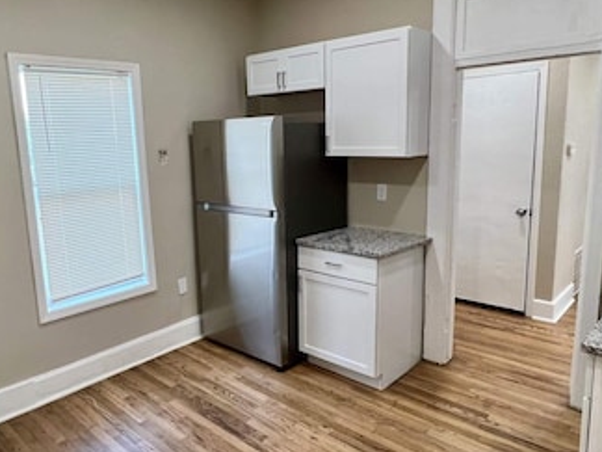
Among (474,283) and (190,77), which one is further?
(474,283)

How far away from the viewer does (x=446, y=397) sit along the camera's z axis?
2855 millimetres

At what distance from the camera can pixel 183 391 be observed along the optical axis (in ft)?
9.55

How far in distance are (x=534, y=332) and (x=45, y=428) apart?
3.40 meters

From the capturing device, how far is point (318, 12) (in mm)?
3388

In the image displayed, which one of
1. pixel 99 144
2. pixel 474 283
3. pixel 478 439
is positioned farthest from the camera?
pixel 474 283

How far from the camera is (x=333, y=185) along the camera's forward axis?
3.31 meters

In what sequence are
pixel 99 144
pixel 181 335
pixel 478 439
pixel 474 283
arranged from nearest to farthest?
pixel 478 439 < pixel 99 144 < pixel 181 335 < pixel 474 283

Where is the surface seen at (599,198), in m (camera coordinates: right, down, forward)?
(1.43, -0.14, 2.42)

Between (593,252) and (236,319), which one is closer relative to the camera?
(593,252)

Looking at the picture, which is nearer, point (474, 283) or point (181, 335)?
point (181, 335)

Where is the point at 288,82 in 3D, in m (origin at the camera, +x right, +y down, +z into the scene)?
(-0.10, -0.98, 3.28)

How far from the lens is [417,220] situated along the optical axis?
3126 mm

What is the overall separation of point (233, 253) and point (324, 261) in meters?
0.68

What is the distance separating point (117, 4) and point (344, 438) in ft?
9.28

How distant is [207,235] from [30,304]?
4.00ft

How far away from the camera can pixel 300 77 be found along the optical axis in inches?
127

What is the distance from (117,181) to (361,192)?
1633 millimetres

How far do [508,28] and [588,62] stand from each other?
1.77 m

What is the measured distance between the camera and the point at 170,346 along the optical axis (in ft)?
11.3

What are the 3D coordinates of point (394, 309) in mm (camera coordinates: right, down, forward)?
(545, 497, 2910)

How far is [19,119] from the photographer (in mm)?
2537

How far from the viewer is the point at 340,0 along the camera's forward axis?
325 centimetres
